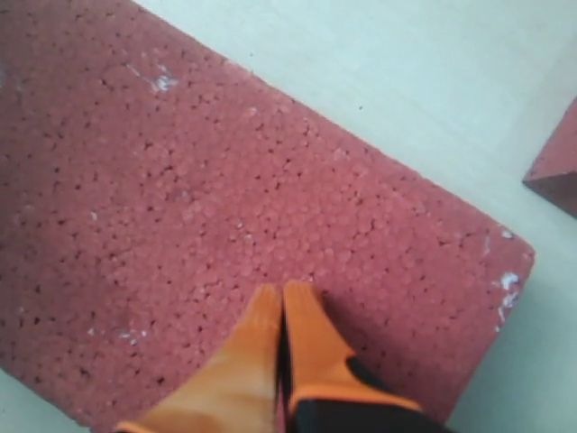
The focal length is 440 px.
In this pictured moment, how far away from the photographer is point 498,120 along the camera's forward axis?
181 mm

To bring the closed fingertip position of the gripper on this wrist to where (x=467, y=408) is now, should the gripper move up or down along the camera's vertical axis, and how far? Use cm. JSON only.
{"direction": "down", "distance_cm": 5.0}

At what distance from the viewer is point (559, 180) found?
5.83 inches

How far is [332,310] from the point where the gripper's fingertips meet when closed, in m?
0.015

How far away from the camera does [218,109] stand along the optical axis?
13.1 centimetres

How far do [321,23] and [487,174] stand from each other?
93 mm

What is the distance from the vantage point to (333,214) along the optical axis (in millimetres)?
128

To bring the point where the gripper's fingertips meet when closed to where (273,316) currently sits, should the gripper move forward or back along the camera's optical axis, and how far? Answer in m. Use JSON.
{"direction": "back", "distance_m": 0.025}

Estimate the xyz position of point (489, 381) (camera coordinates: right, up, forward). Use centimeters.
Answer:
(7.9, -7.2, 17.5)

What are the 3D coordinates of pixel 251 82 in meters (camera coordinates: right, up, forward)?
(-0.010, 0.034, 0.130)

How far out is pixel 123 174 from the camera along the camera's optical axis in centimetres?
13.3

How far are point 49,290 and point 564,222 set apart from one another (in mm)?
187

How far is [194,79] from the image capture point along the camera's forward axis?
132 mm

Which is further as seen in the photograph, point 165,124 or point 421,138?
point 421,138

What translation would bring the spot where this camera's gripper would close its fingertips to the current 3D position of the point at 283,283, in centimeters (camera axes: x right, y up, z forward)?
(-0.1, 0.7, 0.9)

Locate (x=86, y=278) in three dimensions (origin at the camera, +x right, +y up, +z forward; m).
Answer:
(-0.060, -0.024, 0.133)

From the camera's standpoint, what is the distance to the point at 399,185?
4.94 inches

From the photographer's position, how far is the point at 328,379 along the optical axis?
73 millimetres

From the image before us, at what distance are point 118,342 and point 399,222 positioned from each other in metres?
0.089

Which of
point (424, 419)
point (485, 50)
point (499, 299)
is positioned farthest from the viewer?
point (485, 50)

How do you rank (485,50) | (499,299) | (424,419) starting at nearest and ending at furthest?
(424,419)
(499,299)
(485,50)

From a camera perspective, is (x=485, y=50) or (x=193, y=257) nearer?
(x=193, y=257)

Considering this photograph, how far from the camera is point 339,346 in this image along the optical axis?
3.32 inches

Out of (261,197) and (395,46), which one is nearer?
(261,197)

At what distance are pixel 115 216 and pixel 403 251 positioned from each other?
85mm

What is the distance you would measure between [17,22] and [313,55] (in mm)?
107
